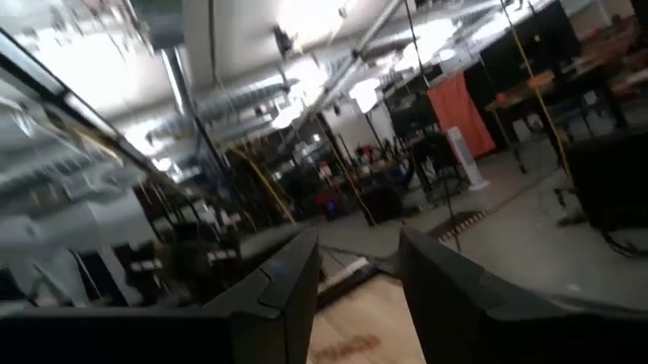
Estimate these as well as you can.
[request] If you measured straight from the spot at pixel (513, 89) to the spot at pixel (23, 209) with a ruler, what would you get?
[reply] 5.98 m
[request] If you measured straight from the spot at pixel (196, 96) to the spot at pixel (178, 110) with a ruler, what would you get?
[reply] 0.32 m
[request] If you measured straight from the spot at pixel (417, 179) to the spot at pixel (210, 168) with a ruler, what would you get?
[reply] 3.03 m
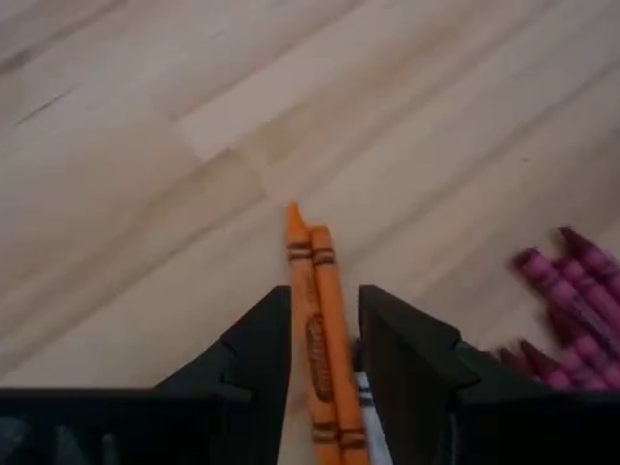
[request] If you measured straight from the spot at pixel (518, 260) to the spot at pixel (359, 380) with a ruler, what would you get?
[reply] 0.08 m
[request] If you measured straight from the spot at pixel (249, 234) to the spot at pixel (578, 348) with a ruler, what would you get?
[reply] 0.12 m
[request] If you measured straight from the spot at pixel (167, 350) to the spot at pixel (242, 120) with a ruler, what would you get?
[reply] 0.09 m
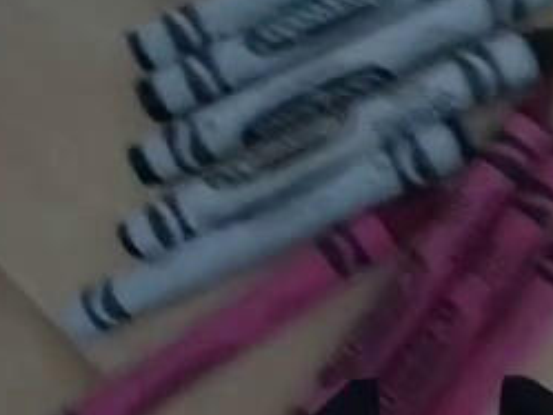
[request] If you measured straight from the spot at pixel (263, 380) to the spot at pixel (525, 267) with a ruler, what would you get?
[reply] 0.05 m
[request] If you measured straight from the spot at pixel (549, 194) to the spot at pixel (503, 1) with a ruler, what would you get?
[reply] 0.03 m
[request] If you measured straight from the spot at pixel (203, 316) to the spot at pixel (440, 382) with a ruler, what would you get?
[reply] 0.04 m
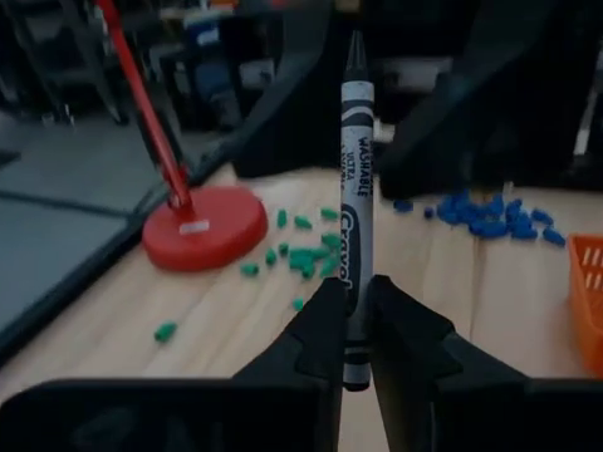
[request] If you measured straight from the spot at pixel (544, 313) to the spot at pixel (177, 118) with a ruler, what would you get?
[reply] 3.04 m
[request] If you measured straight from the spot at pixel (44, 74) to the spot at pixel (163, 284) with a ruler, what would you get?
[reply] 3.70 m
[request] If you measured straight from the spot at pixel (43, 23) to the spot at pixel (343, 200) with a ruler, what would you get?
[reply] 4.14 m
